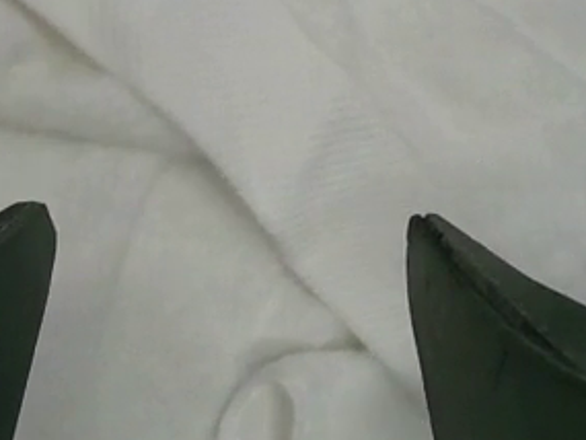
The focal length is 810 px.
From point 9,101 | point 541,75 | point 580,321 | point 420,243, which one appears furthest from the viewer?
point 541,75

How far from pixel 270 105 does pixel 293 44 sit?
3.3 cm

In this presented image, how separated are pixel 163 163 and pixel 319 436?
0.140 m

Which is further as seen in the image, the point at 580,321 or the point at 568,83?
the point at 568,83

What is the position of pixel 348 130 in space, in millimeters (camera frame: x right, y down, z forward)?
(26, -43, 381)

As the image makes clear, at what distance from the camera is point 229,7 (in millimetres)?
355

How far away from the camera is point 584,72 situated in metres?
0.467

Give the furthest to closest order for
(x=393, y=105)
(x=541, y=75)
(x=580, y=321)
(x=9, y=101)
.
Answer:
(x=541, y=75) → (x=393, y=105) → (x=9, y=101) → (x=580, y=321)

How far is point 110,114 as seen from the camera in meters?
0.323

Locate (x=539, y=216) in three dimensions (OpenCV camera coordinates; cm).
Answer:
(13.1, -0.3, 43.8)

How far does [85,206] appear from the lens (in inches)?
12.50

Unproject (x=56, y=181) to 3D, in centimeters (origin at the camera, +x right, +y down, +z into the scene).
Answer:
(-9.2, -1.5, 31.2)

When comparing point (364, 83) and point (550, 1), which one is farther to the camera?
point (550, 1)

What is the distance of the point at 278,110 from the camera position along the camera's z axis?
0.364 meters

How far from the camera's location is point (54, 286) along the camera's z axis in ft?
1.025

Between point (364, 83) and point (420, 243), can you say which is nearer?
point (420, 243)

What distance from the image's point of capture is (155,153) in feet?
1.094

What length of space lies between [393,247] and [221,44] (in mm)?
128

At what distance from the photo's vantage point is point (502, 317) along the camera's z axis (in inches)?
3.77

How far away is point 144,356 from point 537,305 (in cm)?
25.1

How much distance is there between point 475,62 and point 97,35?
20.6 cm

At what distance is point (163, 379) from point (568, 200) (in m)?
0.243

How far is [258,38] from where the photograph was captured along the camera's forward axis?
1.187 feet
